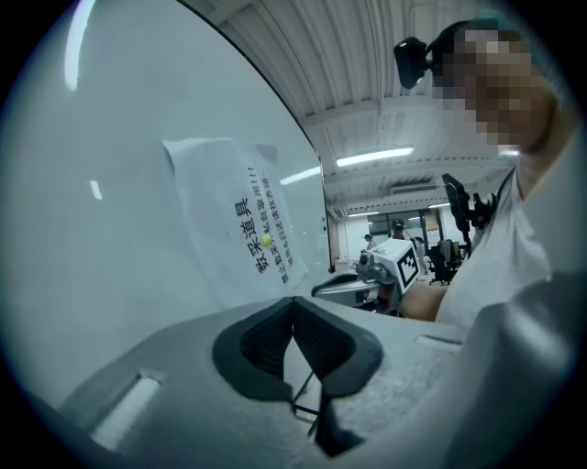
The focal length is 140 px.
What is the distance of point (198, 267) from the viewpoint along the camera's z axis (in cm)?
13.8

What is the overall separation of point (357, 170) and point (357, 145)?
1000mm

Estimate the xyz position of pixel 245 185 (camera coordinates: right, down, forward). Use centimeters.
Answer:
(-8.6, -8.1, 22.0)

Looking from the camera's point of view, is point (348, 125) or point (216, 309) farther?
point (348, 125)

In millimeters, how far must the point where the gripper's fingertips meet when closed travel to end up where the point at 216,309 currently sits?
120

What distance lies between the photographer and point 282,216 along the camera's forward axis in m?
0.31

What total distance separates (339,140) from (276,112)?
7.892ft

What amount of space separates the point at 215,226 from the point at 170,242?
59 millimetres

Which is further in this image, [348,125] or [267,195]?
[348,125]

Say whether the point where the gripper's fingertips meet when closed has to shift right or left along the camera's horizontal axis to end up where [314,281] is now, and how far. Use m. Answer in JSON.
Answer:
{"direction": "right", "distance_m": 0.055}

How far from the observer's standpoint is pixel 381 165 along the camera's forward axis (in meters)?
2.91

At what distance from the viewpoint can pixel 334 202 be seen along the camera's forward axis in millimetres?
4728

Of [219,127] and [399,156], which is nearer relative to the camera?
[219,127]

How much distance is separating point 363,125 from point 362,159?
1.887 feet

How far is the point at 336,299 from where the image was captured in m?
0.20

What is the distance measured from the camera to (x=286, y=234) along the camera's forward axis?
0.32 m

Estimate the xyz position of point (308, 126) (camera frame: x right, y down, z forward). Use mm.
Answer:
(187, -1557, 1720)

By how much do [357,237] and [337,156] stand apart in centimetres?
345.5

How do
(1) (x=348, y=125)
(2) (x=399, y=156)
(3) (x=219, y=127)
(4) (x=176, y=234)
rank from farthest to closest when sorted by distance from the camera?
(2) (x=399, y=156) > (1) (x=348, y=125) > (3) (x=219, y=127) > (4) (x=176, y=234)

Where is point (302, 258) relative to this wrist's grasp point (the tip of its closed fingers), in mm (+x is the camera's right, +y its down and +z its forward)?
(10, 19, 279)

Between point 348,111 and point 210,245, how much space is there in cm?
229.4

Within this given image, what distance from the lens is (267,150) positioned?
28.9cm

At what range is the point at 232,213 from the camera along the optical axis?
191mm

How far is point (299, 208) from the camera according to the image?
1.362 ft

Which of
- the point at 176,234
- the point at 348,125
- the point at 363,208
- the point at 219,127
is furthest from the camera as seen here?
the point at 363,208

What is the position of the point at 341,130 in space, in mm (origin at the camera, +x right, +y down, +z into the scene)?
(762, -1715, 1927)

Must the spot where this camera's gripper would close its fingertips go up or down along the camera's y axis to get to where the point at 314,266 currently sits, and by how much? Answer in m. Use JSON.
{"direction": "down", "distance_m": 0.061}
